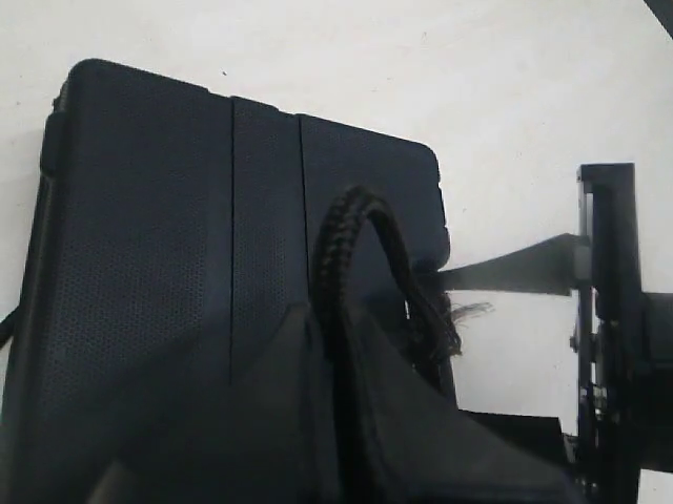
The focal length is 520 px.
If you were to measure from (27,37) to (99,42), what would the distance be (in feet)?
0.124

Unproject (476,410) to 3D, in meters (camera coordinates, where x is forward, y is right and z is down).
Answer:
(0.344, 0.094, 0.120)

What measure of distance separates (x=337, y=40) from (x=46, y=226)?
29.4 cm

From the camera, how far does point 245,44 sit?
1.230 ft

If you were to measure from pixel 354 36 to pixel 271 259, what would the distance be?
0.271 meters

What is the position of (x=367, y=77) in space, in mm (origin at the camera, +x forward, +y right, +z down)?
(426, 27, -124)

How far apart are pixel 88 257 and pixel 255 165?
88 millimetres

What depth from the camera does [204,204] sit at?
23.5 centimetres

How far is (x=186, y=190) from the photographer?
0.234 meters

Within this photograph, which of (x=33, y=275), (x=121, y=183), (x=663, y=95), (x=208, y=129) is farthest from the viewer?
(x=663, y=95)

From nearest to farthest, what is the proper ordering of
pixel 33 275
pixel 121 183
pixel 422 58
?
pixel 33 275 < pixel 121 183 < pixel 422 58

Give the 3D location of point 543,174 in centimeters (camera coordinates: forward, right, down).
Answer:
(49.0, 19.6, -5.0)

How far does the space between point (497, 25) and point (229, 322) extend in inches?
18.98

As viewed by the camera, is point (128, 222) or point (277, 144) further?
point (277, 144)

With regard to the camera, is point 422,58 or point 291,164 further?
point 422,58

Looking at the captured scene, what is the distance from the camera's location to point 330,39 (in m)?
0.422

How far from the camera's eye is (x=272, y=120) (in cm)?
27.2

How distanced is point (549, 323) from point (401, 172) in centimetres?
20.2

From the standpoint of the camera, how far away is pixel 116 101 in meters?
0.236

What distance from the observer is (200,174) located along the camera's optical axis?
0.790 feet

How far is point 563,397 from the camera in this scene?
386 mm

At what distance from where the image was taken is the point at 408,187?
30.0 cm

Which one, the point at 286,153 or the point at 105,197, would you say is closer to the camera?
the point at 105,197
